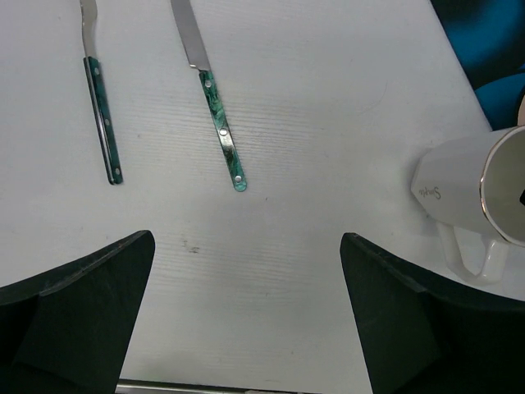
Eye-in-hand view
Which direction would be a mistaken instruction for sliding from the knife at (x=183, y=12) over to the white mug at (x=469, y=180) in this image, left or right?
Answer:
left
Gripper's leading side when heading for the white mug at (x=469, y=180), camera view: right or left?
Answer:
right
